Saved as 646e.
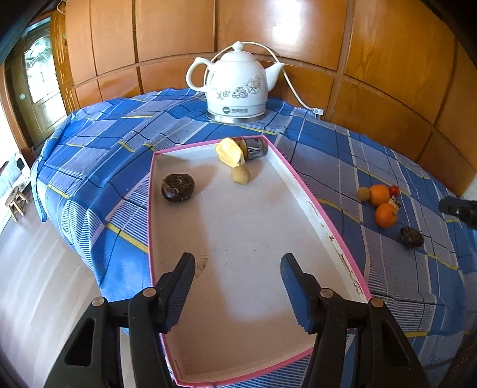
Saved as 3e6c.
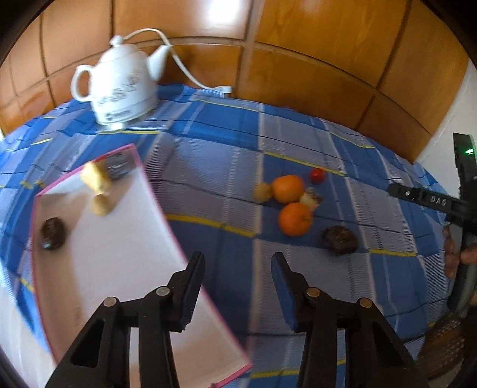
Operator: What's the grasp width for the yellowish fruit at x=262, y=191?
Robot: 2.4 cm
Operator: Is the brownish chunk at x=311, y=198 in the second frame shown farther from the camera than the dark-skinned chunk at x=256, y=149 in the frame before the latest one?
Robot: no
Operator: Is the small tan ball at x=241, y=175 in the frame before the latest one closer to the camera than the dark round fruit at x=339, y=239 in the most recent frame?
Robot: no
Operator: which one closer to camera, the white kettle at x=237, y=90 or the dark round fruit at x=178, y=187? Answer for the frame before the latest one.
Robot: the dark round fruit
